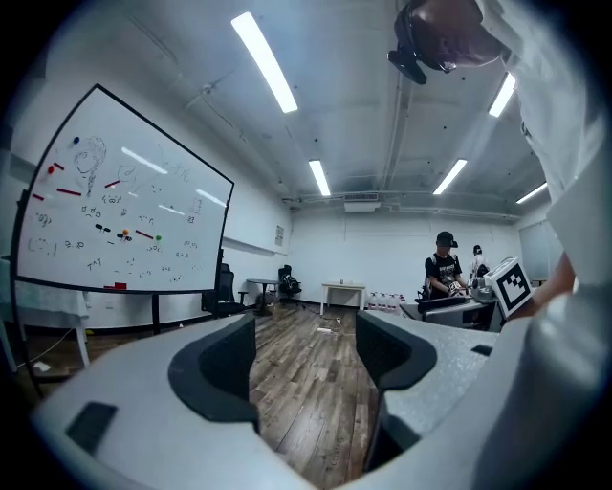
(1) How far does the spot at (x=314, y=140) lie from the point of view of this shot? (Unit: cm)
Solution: 250.7 centimetres
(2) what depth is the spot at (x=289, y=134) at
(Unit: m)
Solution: 2.329 metres
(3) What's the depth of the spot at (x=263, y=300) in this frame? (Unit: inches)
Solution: 120.3 inches
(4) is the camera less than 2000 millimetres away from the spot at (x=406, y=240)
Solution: no
